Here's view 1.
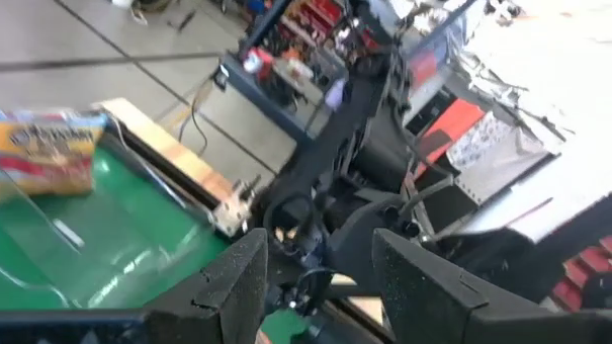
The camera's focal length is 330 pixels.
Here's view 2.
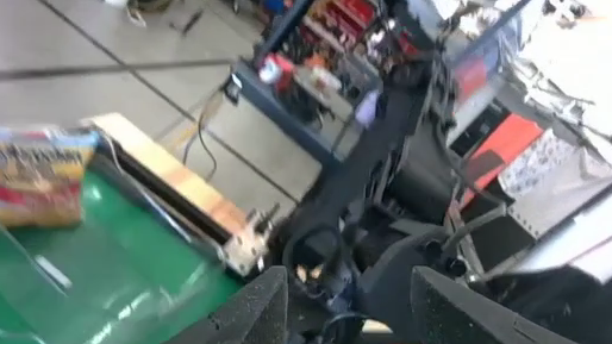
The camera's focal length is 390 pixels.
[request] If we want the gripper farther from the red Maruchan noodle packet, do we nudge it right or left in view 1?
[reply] Right
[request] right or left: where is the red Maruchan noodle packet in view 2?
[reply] Left
